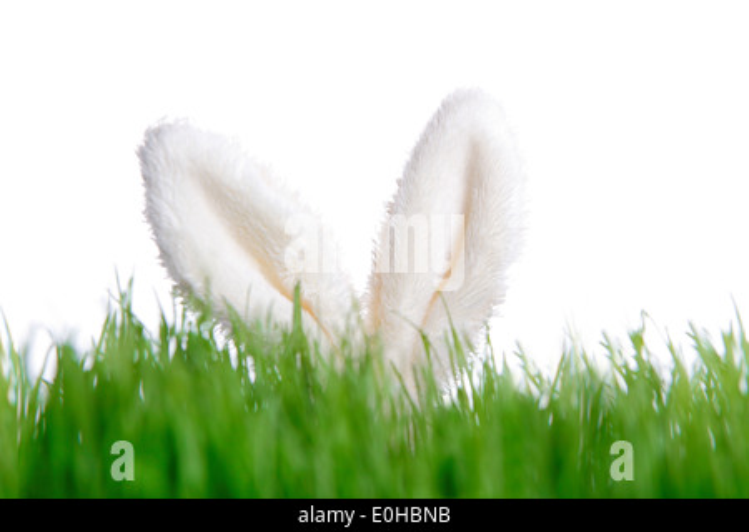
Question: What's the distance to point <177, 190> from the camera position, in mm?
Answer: 891 mm

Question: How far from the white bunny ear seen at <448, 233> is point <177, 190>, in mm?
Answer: 185 mm

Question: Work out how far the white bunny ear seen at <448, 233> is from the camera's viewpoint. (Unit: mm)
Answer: 929 mm

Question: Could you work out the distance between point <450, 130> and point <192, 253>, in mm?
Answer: 195 mm

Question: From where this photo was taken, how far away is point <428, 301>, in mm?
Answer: 915 mm

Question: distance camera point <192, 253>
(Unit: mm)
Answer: 886 mm

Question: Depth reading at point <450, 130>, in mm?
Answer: 932 mm

